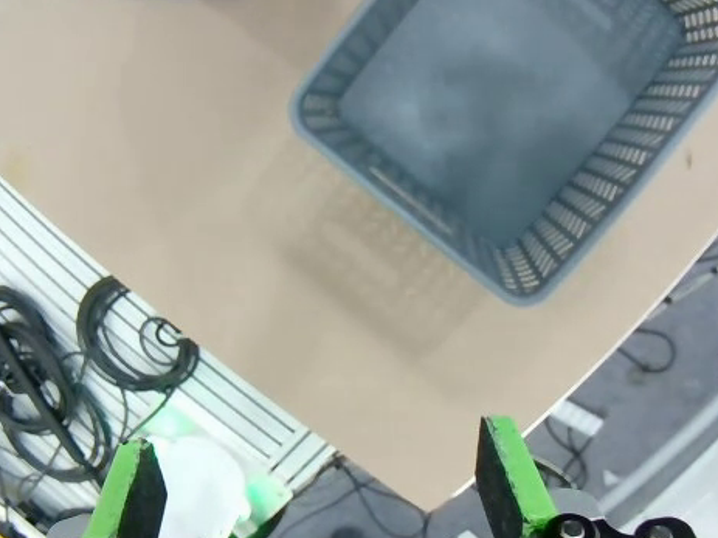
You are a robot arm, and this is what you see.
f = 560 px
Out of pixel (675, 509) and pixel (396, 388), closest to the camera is pixel (396, 388).
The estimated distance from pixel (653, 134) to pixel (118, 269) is 509 mm.
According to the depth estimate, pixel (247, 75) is 484 mm from the camera.
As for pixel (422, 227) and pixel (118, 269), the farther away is pixel (118, 269).
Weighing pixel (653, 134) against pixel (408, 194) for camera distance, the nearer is pixel (653, 134).
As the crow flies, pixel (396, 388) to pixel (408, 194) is 207 mm.
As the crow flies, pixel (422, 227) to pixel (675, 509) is 1512 mm.
